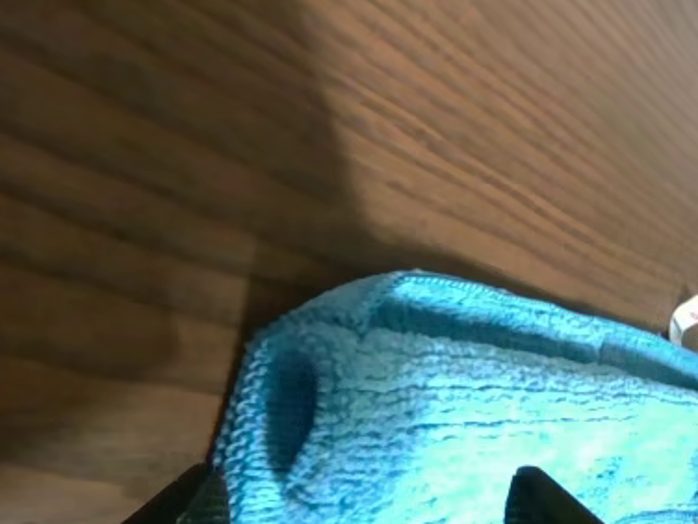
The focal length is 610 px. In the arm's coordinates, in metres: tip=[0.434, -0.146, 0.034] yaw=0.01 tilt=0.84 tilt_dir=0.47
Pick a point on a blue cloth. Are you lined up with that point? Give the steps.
Blue cloth: at (427, 381)
Spot straight below the gripper: (213, 426)
Error right in the image ≈ 0.039 m
Error up in the image ≈ 0.008 m
Image right, in the arm's axes = (cos(yaw), sin(yaw)) = (cos(0.01), sin(0.01)) = (1.000, 0.010)
Image up, in the arm's axes = (-sin(yaw), cos(yaw)) = (-0.010, 1.000)
Move = error right × image right + error up × image up = 0.039 × (1.000, 0.010) + 0.008 × (-0.010, 1.000) = (0.039, 0.008) m
New position = tip + move = (0.434, -0.146) + (0.039, 0.008) = (0.473, -0.138) m
Distance to move = √(0.039² + 0.008²) = 0.040 m
Lined up (within 0.02 m)? 0.040 ≥ 0.02, so no
